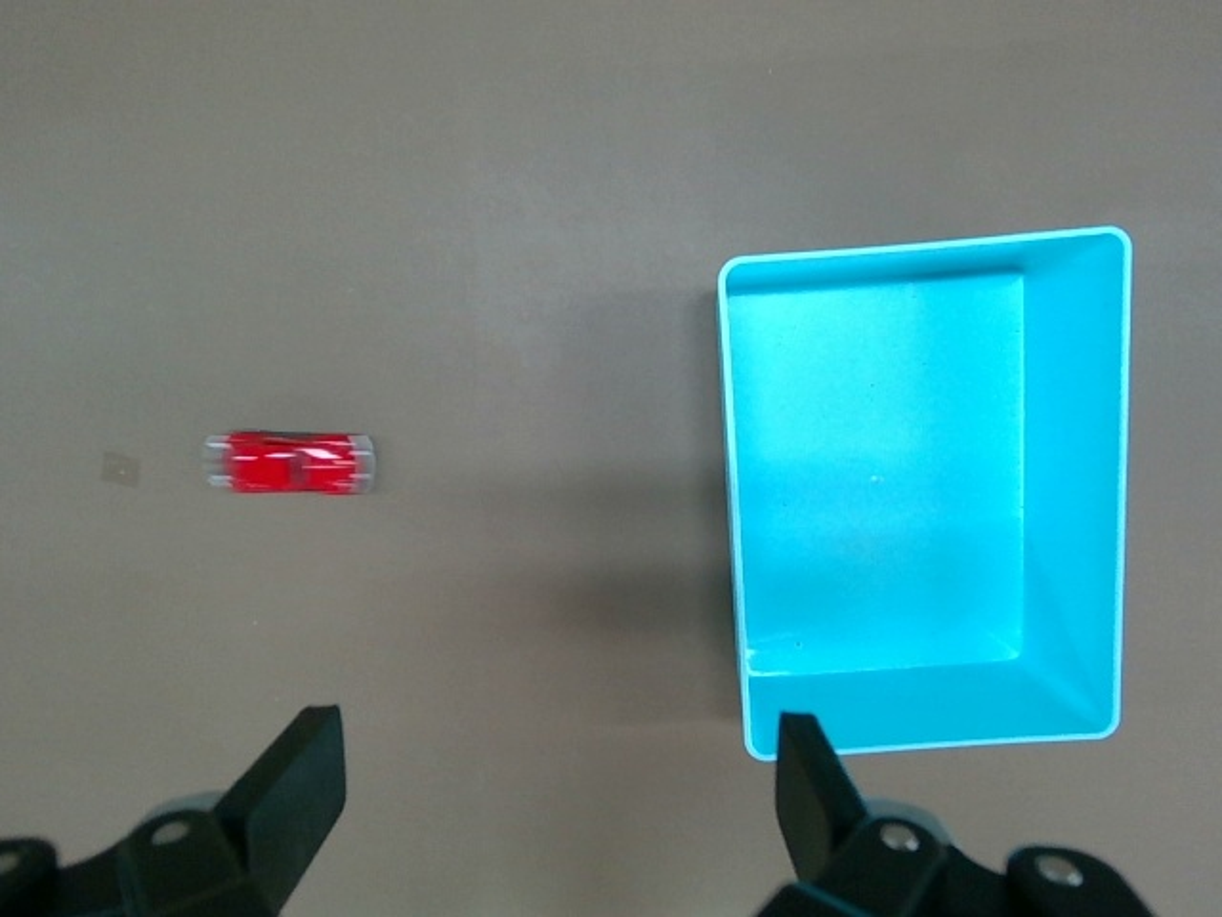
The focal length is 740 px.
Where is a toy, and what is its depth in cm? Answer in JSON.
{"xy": [289, 465], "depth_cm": 55.1}
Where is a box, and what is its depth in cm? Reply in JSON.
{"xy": [927, 490], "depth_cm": 54.9}
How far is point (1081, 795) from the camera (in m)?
0.581
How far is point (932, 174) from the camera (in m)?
0.517
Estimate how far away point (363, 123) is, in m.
0.521
